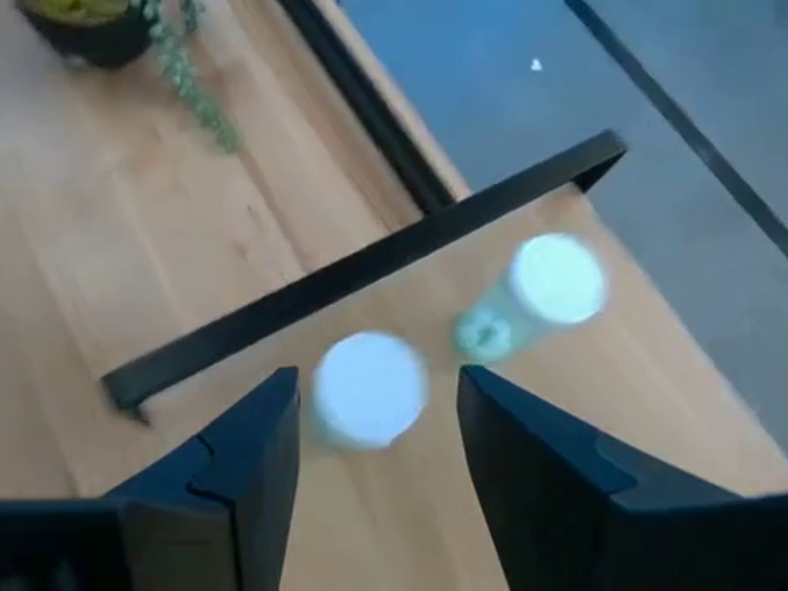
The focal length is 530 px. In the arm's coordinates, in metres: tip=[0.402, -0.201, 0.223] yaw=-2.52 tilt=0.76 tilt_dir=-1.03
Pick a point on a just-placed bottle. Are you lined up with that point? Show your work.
Just-placed bottle: at (370, 389)
Spot straight below the gripper: (374, 406)
Error right in the image: about -0.001 m
Error up in the image: about 0.003 m
Image right, in the arm's axes = (cos(yaw), sin(yaw)) = (cos(-2.52), sin(-2.52)) = (-0.813, -0.582)
Image up, in the arm's axes = (-sin(yaw), cos(yaw)) = (0.582, -0.813)
Move = error right * image right + error up * image up = -0.001 * (-0.813, -0.582) + 0.003 * (0.582, -0.813) = (0.003, -0.002) m
New position = tip + move = (0.402, -0.201) + (0.003, -0.002) = (0.405, -0.203) m
Distance to move = sqrt(0.003^2 + (-0.002)^2) = 0.004 m
Lined up (within 0.02 m)? 0.004 < 0.02, so yes
